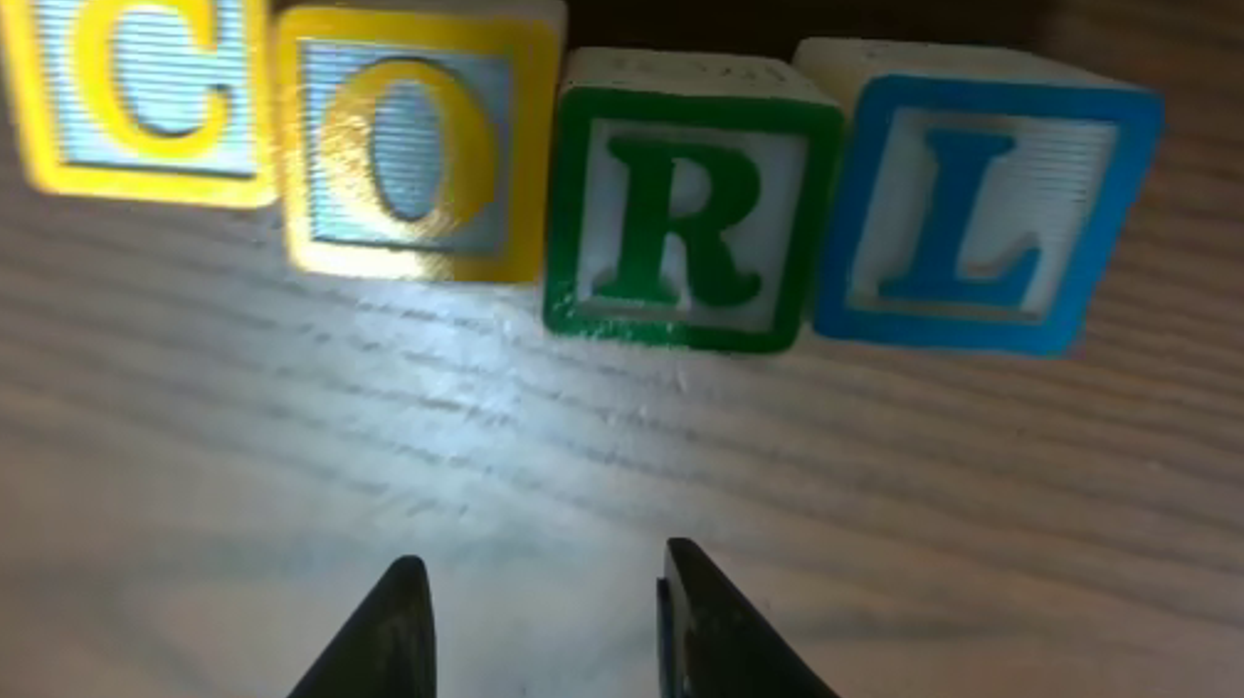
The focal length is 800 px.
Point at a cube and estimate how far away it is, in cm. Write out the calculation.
Pixel: (694, 131)
Endpoints: (551, 189), (824, 210)
Size in pixels = √((824 − 551)² + (210 − 189)²) = 274 px
Physical size ≈ 2.9 cm
Depth = focal length × physical size / size in pixels = 800 × 2.9 / 274 = 8.5 cm
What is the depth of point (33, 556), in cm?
16.2
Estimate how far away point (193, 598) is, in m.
0.164
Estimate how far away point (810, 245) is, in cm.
8.8
